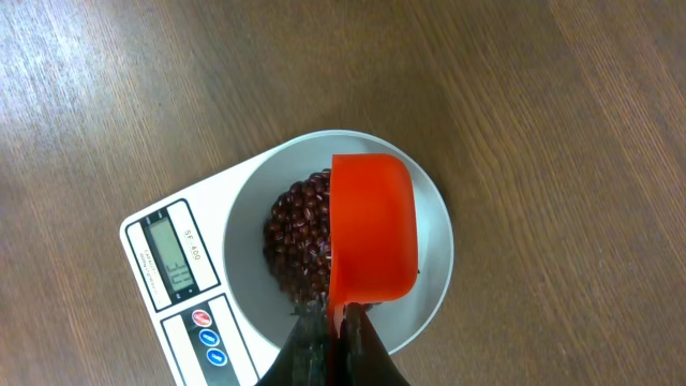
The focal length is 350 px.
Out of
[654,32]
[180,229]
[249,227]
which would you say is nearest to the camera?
[249,227]

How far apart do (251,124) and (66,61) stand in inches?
6.55

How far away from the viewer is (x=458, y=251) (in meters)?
0.26

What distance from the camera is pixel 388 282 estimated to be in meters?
0.10

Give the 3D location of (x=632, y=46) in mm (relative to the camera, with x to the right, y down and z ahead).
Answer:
(229, -114, 269)

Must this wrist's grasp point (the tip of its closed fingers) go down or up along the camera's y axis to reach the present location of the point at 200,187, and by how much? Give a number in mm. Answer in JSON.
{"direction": "up", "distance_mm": 39}

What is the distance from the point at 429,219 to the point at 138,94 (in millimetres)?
248

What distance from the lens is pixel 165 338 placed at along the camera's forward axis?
249 mm

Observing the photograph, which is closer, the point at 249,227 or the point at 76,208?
the point at 249,227

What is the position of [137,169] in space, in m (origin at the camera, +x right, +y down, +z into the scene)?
(-0.161, -0.018, 0.276)

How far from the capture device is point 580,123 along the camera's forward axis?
0.27 metres

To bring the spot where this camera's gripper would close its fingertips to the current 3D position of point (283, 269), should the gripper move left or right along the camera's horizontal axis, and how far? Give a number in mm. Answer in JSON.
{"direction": "left", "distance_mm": 35}

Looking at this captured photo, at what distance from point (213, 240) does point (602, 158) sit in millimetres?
296

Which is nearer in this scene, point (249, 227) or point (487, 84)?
point (249, 227)

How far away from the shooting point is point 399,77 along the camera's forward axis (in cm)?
27.4

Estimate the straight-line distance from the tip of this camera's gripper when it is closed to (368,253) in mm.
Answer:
20

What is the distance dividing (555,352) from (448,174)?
5.96 inches

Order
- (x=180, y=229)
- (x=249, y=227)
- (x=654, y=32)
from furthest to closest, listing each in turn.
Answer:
(x=654, y=32) → (x=180, y=229) → (x=249, y=227)

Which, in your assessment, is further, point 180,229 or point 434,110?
point 434,110

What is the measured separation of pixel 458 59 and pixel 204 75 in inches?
8.01

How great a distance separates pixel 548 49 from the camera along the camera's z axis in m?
0.27

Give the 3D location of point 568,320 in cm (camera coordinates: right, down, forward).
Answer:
(16.8, 9.4, 25.4)

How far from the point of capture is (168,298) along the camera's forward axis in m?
0.25

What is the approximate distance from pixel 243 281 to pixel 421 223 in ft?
0.36

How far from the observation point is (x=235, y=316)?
241 millimetres

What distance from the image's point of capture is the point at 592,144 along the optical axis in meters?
0.26

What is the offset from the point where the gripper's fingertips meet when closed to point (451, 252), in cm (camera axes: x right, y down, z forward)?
(5.7, -0.4, 8.2)
